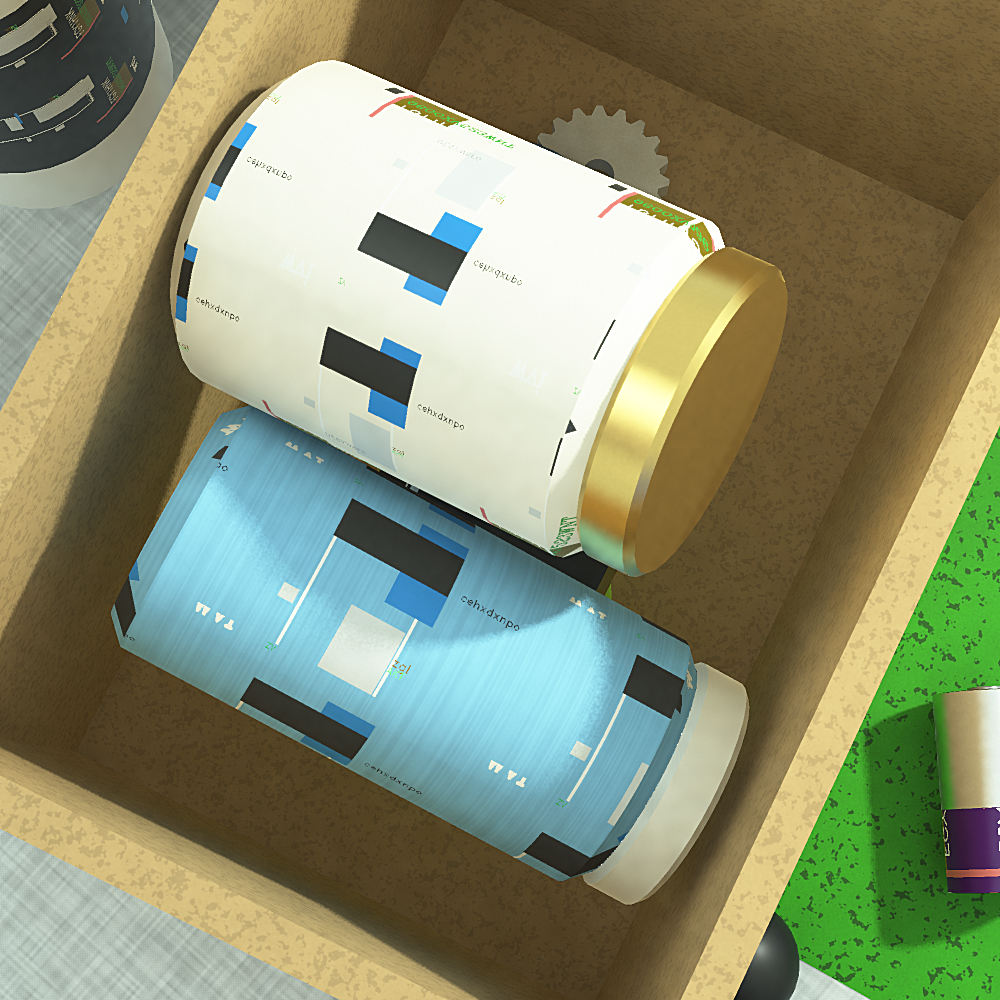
Relative to the camera, the jar at pixel x=432, y=658 sits at a depth of fifty-two centimetres.
Relative to the camera, the point at x=158, y=264 sits at a depth of fifty-one centimetres.
Relative to the camera, the point at x=46, y=147 sits at a depth of sixty-six centimetres.
Relative to the camera, the point at x=761, y=29 sits at a depth of sixty-five centimetres.
Relative to the camera, the point at x=58, y=15 sits at a depth of fifty-nine centimetres.
Relative to the camera, the point at x=651, y=207 sits at a depth of forty-nine centimetres.
From the lens, the point at x=767, y=515 is about seventy centimetres away.
